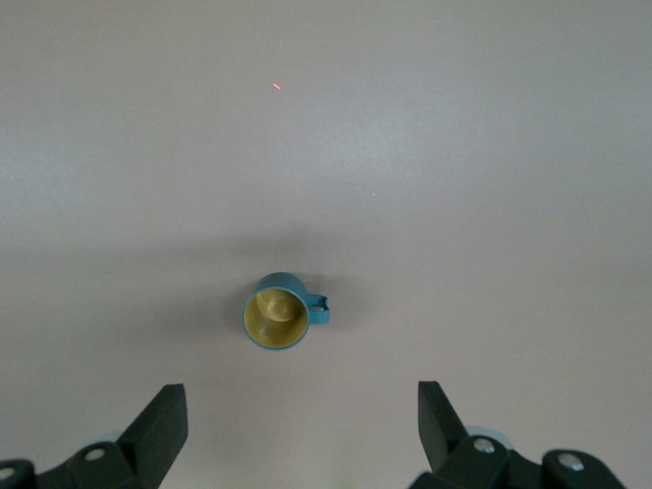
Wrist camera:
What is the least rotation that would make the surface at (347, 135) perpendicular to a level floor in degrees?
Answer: 90°
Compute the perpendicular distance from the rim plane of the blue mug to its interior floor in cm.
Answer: 8 cm
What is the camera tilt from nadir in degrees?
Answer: 9°
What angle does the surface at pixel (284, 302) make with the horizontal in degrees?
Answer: 6°
